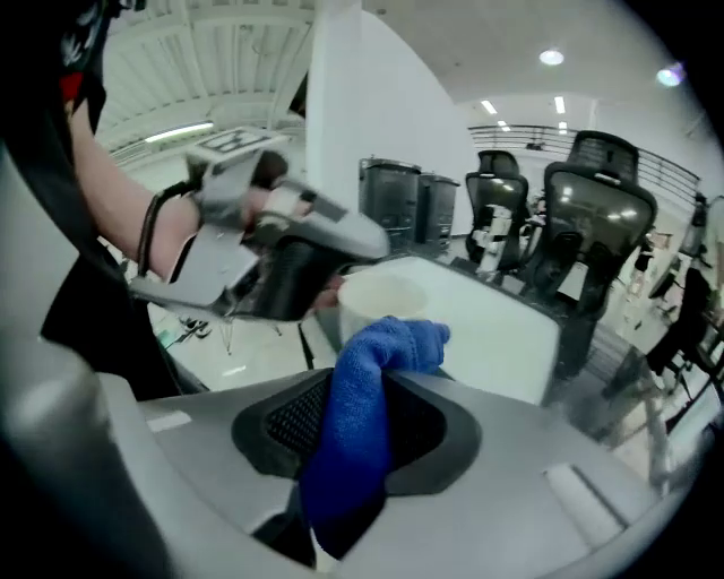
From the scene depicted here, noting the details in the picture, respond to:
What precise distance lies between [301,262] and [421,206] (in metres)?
1.968

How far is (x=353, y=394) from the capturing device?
85 millimetres

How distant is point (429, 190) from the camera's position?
1.609m

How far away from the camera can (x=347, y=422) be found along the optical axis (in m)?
0.078

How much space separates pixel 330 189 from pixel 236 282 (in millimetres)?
980

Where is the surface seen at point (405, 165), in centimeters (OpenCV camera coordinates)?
(34.0, -94.3, 113.4)

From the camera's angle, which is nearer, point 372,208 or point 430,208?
point 372,208

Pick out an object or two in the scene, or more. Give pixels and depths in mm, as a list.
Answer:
- blue cloth (362, 407): 82 mm

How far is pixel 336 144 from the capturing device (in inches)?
30.66

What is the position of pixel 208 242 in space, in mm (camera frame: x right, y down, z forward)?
(-92, -27, 80)

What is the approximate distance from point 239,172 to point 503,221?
49.5 centimetres

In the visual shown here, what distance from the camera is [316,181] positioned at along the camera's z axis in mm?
878

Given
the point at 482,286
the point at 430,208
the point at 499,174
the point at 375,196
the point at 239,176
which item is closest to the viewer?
the point at 239,176

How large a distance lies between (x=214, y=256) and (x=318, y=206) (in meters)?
0.074

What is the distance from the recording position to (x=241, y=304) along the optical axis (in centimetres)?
11.6

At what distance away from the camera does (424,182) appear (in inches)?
62.97

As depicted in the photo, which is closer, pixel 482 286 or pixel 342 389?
pixel 342 389

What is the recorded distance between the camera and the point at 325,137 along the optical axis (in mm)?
733
